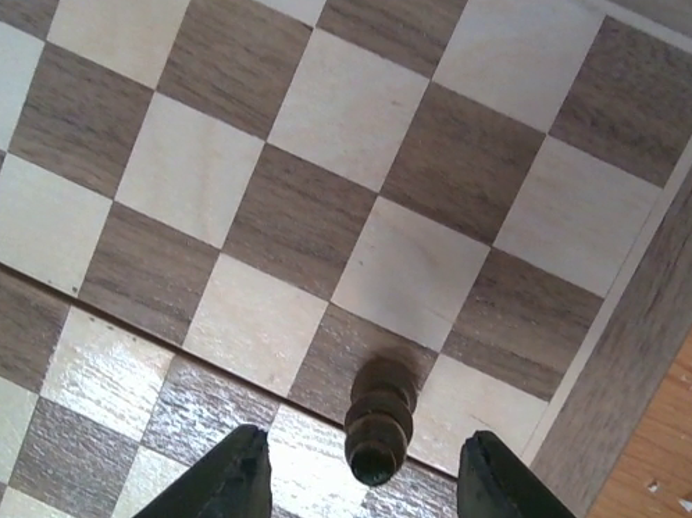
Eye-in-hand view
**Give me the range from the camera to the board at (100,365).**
About 0.148 meters from the camera.

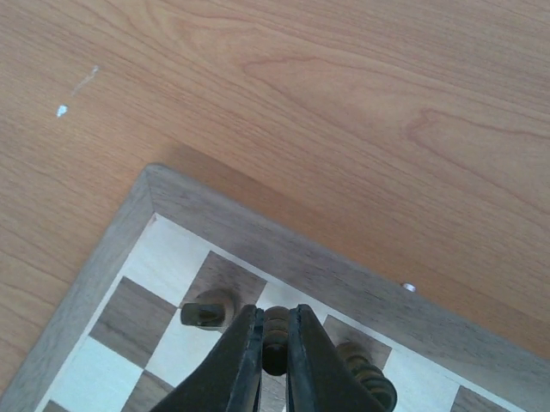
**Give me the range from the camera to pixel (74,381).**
About 0.148 meters from the camera.

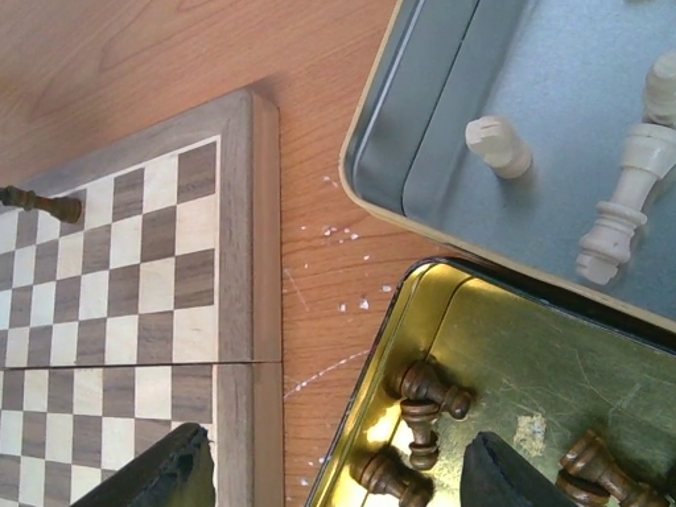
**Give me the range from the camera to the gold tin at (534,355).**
About 0.196 meters from the camera.

